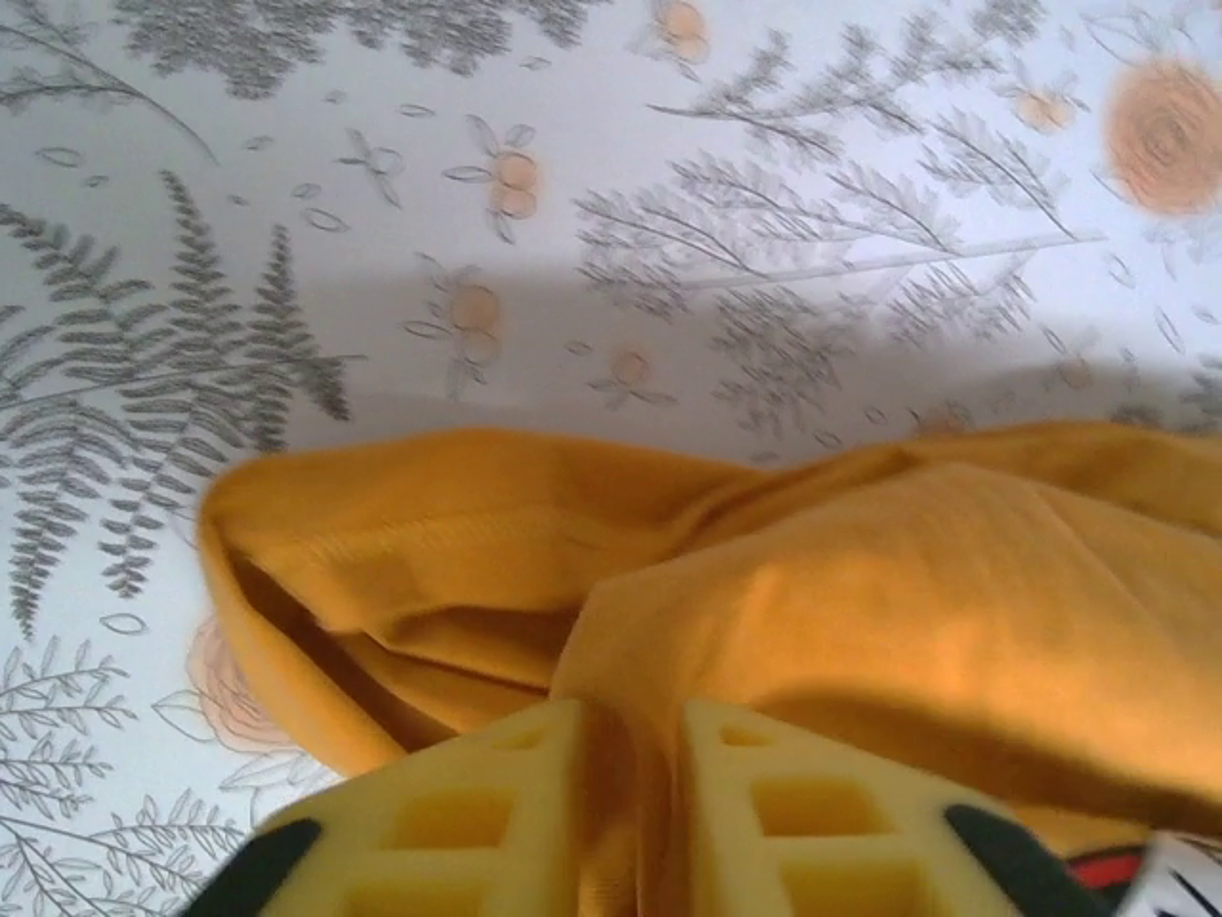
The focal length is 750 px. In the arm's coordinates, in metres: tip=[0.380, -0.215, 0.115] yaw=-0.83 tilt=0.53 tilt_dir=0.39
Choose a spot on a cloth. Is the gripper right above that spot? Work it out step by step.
Cloth: pixel (367, 600)
Spot straight below the gripper: (559, 622)
Gap right in the image ≈ -0.044 m
Gap up in the image ≈ 0.007 m
Image right, in the arm's axes = (cos(yaw), sin(yaw)) = (cos(-0.83), sin(-0.83)) = (0.675, -0.738)
Image up, in the arm's axes = (-sin(yaw), cos(yaw)) = (0.738, 0.675)
Move = gap right × image right + gap up × image up = -0.044 × (0.675, -0.738) + 0.007 × (0.738, 0.675) = (-0.025, 0.037) m
Goal = tip + move = (0.380, -0.215) + (-0.025, 0.037) = (0.355, -0.178) m
Distance to move = √((-0.025)² + 0.037²) = 0.045 m
Lined up (within 0.02 m)? 0.045 ≥ 0.02, so no
